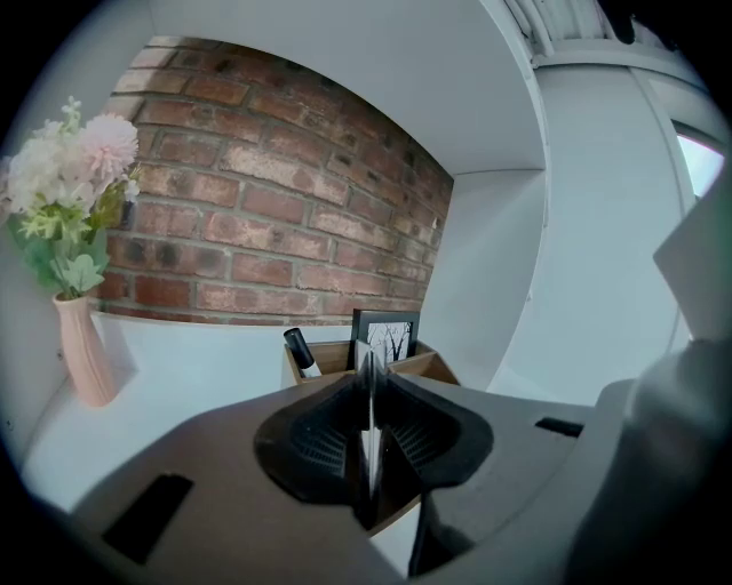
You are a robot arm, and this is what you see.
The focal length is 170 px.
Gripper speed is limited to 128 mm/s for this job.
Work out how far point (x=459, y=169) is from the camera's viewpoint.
Close to 14.2 in.

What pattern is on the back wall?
brick

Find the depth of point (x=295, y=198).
Somewhere near 10.9 in.

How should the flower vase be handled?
gently, keeping it upright

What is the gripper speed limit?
128 mm/s

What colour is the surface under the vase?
white

